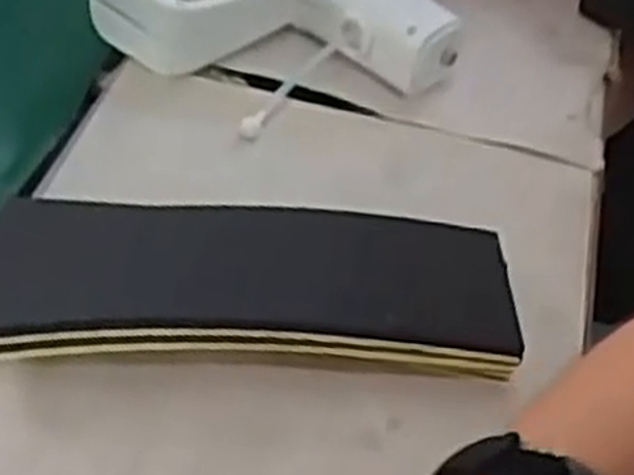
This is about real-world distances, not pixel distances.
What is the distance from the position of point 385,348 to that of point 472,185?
0.223 metres

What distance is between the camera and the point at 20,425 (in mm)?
505

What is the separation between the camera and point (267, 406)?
549mm

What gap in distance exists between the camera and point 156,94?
738 mm

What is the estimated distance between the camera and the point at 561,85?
2.798 ft

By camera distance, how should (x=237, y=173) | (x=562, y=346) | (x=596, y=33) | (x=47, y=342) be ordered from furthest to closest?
(x=596, y=33) → (x=237, y=173) → (x=562, y=346) → (x=47, y=342)

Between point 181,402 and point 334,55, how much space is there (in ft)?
1.084

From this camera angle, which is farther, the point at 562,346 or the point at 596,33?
the point at 596,33

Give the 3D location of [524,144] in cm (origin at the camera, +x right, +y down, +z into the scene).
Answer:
(14.1, -6.2, 73.6)

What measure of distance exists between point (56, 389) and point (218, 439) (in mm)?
87

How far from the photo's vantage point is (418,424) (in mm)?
538

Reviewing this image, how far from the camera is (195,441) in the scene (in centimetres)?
52.2

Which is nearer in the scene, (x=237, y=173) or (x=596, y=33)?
(x=237, y=173)

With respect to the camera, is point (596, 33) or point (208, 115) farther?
point (596, 33)

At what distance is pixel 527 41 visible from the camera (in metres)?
0.867

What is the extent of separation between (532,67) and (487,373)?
1.204 feet

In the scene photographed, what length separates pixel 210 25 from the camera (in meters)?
0.738

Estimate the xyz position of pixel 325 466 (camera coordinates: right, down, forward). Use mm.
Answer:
(4, 116, 521)

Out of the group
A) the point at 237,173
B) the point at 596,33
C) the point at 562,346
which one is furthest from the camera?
the point at 596,33

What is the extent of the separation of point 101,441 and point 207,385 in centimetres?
6.9

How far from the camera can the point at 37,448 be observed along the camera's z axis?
50.0cm

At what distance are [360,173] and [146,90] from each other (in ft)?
0.527

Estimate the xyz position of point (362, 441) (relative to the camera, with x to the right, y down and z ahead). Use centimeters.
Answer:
(2.3, 10.6, 53.5)
